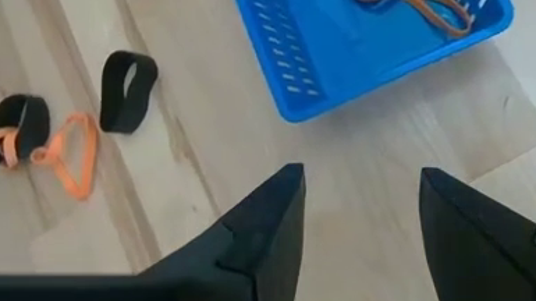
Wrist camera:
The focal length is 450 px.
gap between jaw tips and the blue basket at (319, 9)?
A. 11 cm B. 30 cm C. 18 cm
C
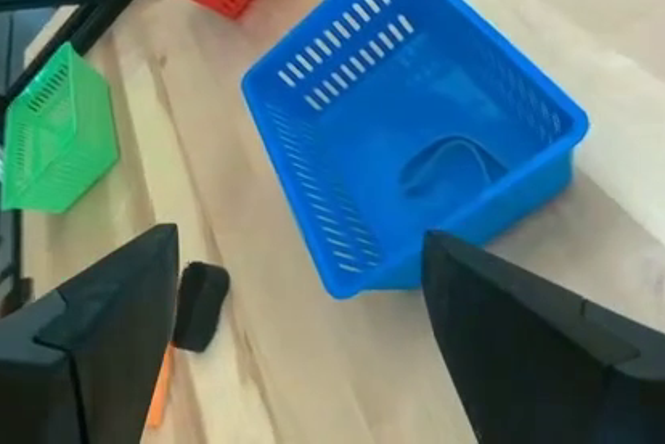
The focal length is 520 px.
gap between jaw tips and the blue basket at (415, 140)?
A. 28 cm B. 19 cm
B
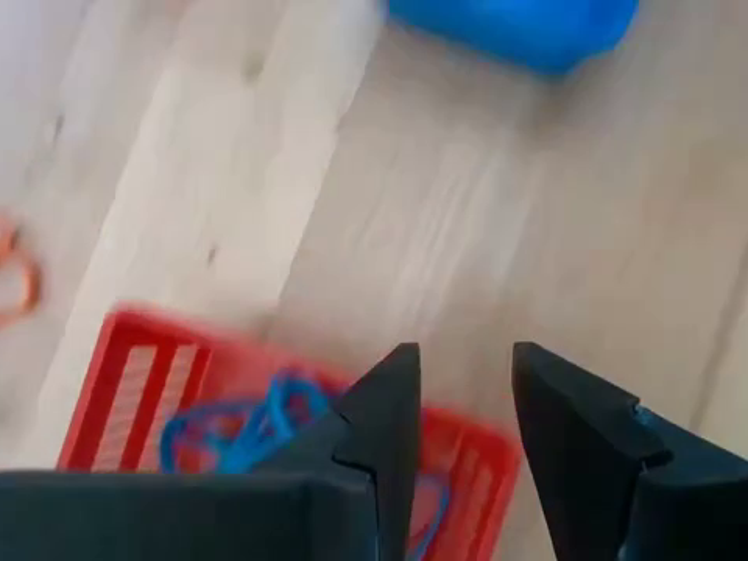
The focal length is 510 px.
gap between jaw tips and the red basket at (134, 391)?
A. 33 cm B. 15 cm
B
